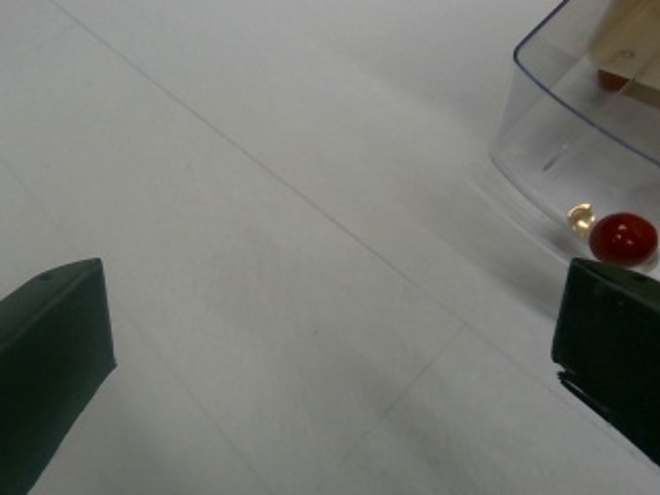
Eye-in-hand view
nearer the camera, the spot at pixel (x=141, y=469) or the spot at pixel (x=174, y=312)	The spot at pixel (x=141, y=469)
nearer the camera, the spot at pixel (x=174, y=36) or the spot at pixel (x=227, y=262)	The spot at pixel (x=227, y=262)
nearer the camera, the spot at pixel (x=483, y=60) or the spot at pixel (x=642, y=392)	The spot at pixel (x=642, y=392)
the spot at pixel (x=475, y=211) camera distance	19.9cm
point-to-point distance the spot at pixel (x=483, y=60)–the spot at pixel (x=174, y=312)	20.1cm
